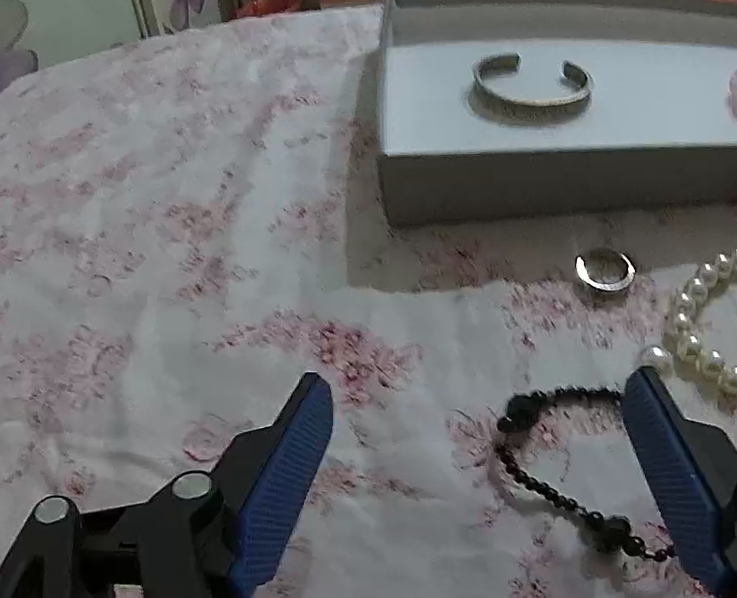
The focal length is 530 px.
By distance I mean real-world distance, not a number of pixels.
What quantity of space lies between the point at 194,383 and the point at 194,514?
104 mm

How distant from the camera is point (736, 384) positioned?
134 mm

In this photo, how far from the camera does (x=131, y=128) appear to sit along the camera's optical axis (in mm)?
298

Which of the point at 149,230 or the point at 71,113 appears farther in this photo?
the point at 71,113

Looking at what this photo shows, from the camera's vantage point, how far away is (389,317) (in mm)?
178

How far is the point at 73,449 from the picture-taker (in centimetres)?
15.8

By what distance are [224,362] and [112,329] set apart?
5.6 cm

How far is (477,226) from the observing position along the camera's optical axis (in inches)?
7.89

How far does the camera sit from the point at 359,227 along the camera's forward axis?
0.209m

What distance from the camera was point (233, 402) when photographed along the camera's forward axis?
0.540 feet

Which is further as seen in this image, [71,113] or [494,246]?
[71,113]

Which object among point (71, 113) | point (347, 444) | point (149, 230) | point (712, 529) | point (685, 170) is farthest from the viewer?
point (71, 113)

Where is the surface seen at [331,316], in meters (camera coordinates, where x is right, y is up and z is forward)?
(-0.013, -0.006, 0.182)

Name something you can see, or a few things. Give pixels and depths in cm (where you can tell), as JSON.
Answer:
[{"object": "grey tray", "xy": [650, 176], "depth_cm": 17.8}, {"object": "pink floral cloth", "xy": [140, 287], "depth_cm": 20.5}, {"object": "black bead bracelet", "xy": [567, 464]}, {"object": "silver ring", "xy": [606, 269]}, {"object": "silver cuff", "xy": [531, 90]}]

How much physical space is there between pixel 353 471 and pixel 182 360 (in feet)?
0.243

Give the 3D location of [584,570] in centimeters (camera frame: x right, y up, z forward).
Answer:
(5.1, -7.2, 11.5)

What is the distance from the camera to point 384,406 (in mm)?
157

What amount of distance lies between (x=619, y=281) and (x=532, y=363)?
48 mm
